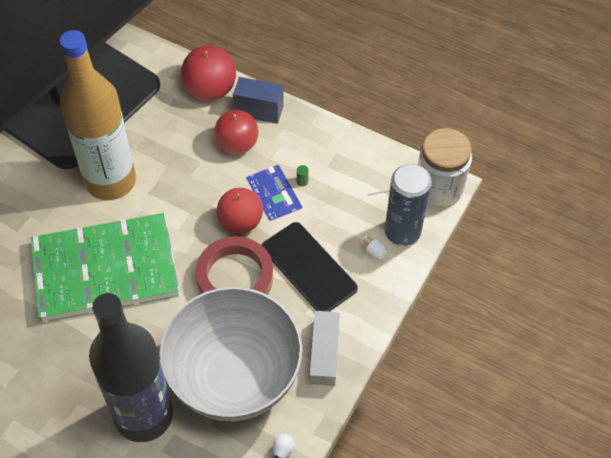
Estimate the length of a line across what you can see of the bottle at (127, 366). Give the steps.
Real span ≈ 7.3 cm
Opposite edges: (95, 376), (159, 358)
Span in the image = √((159 − 95)² + (376 − 358)²) = 66 px
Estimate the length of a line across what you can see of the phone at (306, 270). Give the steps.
Real span ≈ 6.7 cm
Opposite edges: (292, 283), (326, 252)
Span in the image = √((326 − 292)² + (283 − 252)²) = 46 px
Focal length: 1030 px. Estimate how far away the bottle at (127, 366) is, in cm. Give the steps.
Distance from the camera = focal length × real span / span in the image = 1030 × 7.3 / 66 = 113.9 cm
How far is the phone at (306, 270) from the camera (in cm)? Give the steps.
Distance from the camera = focal length × real span / span in the image = 1030 × 6.7 / 46 = 150.0 cm
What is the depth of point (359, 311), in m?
1.403
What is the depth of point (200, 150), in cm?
154.5
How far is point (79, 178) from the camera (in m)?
1.516
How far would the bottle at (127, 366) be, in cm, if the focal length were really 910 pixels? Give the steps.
Distance from the camera = focal length × real span / span in the image = 910 × 7.3 / 66 = 100.7 cm
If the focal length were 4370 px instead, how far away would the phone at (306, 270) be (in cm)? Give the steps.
Distance from the camera = focal length × real span / span in the image = 4370 × 6.7 / 46 = 636.5 cm
